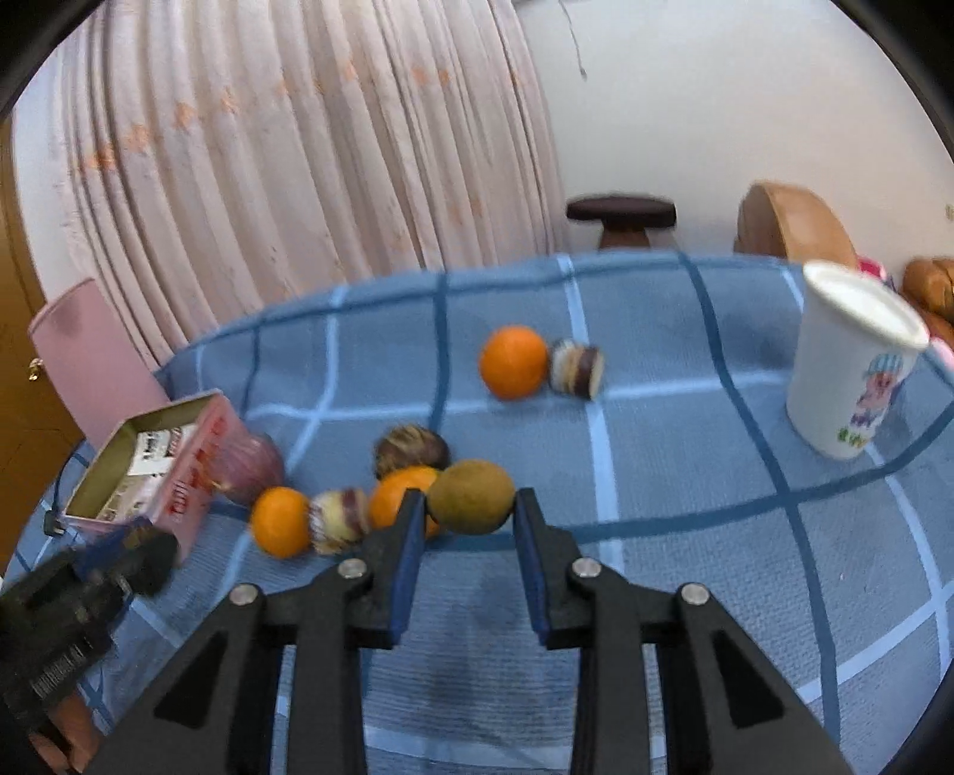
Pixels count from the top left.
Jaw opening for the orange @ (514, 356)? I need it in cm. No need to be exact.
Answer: Something like 4 centimetres.
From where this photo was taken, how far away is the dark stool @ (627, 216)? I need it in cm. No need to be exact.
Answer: 153 centimetres, roughly.
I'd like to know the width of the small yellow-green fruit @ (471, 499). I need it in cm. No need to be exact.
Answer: 3 centimetres
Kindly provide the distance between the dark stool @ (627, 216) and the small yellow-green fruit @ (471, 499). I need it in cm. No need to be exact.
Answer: That's roughly 191 centimetres.
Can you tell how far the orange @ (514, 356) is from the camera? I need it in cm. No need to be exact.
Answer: The orange @ (514, 356) sits about 23 centimetres away.
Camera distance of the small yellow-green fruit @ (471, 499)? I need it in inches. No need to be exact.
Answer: Depth: 4 inches.
